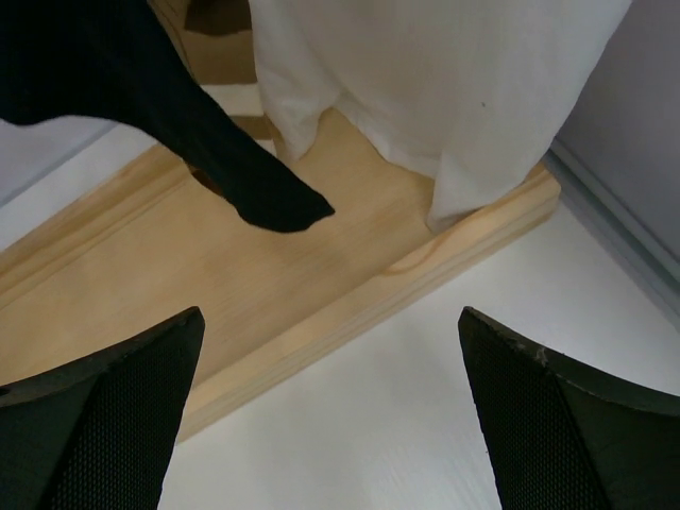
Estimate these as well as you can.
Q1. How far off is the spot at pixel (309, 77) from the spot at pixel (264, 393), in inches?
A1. 9.5

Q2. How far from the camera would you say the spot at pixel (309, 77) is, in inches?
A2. 11.7

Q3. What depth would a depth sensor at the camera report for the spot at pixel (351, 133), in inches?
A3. 14.7

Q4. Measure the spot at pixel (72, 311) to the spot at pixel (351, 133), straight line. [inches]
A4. 12.6

